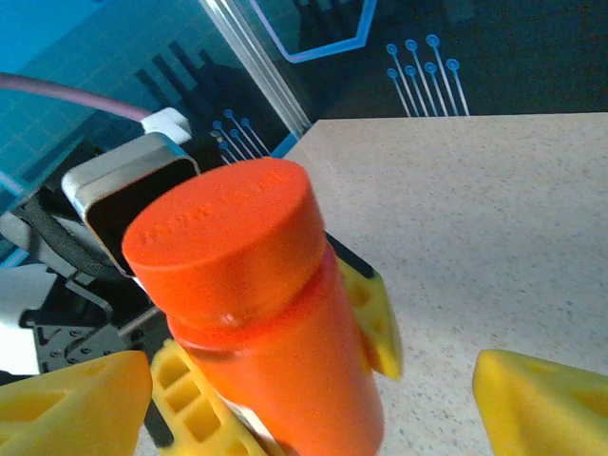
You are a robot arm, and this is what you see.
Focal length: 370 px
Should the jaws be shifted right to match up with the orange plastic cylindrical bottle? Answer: no
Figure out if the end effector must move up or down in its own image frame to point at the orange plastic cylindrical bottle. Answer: up
